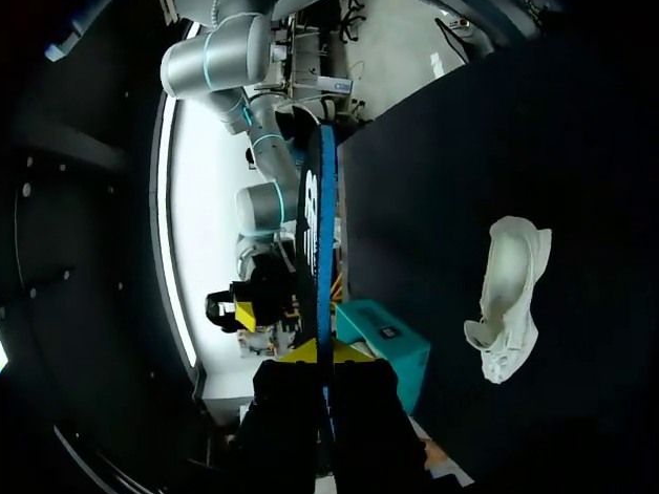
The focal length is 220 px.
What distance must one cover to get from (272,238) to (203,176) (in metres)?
2.903

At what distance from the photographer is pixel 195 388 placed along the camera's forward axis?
253.2 centimetres

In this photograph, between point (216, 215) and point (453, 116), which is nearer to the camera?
point (453, 116)

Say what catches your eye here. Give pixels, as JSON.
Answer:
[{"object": "shoe", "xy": [510, 296]}, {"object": "insole", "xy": [316, 238]}]

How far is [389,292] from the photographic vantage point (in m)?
0.695

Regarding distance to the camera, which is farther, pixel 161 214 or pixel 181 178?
pixel 181 178

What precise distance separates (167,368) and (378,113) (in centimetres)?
445.7

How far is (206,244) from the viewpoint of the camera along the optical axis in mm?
2806

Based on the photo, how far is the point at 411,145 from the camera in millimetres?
515

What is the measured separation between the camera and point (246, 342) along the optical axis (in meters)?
3.153

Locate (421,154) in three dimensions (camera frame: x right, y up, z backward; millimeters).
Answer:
(228, 231, -486)

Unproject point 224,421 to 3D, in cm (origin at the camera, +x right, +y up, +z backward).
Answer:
(-178.8, -293.2, -256.7)

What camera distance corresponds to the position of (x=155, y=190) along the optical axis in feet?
7.145

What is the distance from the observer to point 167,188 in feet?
8.088

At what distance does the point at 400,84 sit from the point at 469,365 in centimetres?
204.6

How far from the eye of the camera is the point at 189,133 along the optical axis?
249.0 centimetres

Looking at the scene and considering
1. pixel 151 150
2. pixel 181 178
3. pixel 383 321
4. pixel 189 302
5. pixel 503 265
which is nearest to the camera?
pixel 503 265

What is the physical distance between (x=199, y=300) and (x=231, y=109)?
126.26 inches
